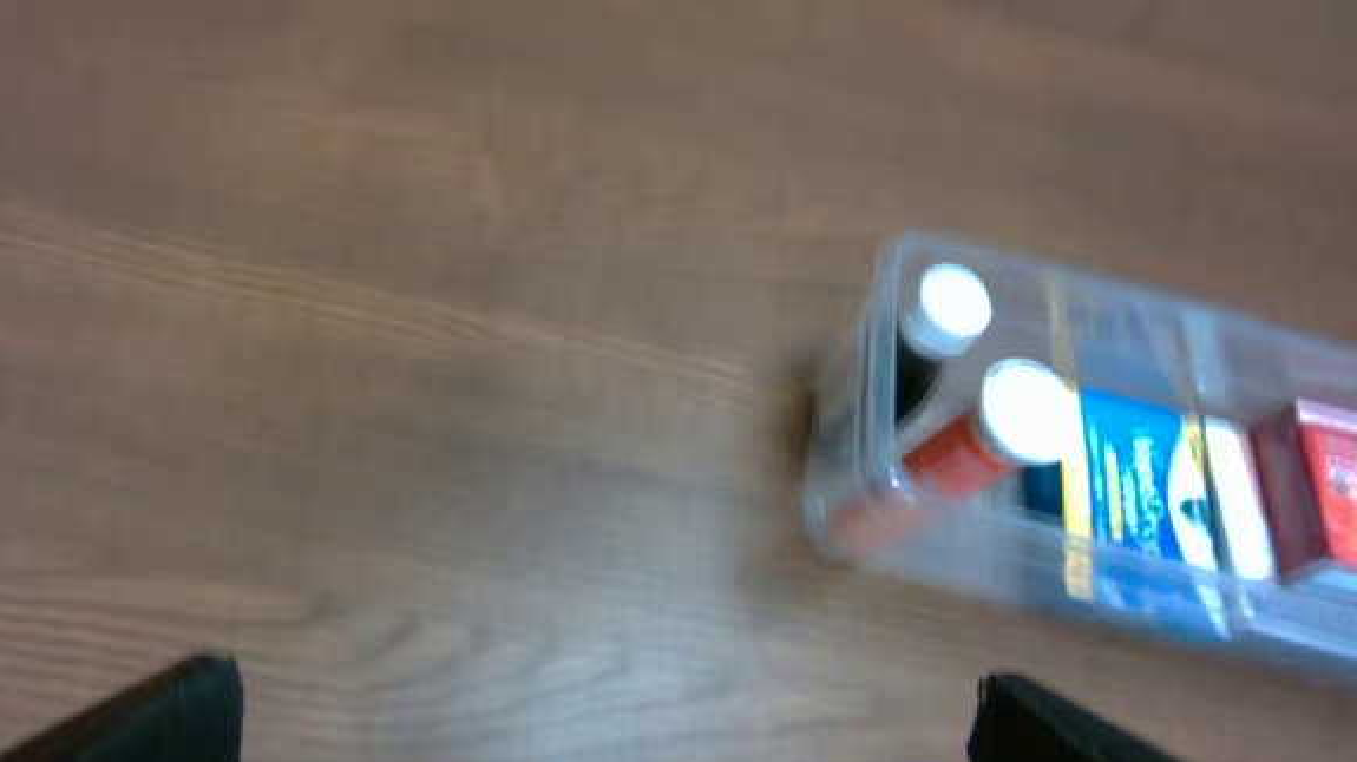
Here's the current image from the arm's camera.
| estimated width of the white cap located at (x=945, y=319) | 2.8 centimeters. |
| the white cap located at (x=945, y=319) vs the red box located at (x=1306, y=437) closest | The white cap. |
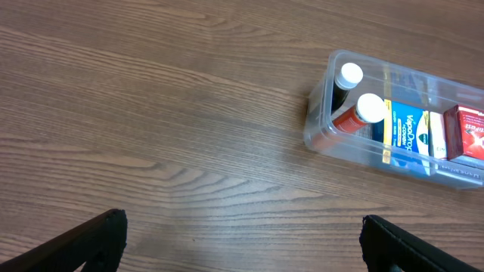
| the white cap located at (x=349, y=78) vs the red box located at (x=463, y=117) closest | The white cap. |
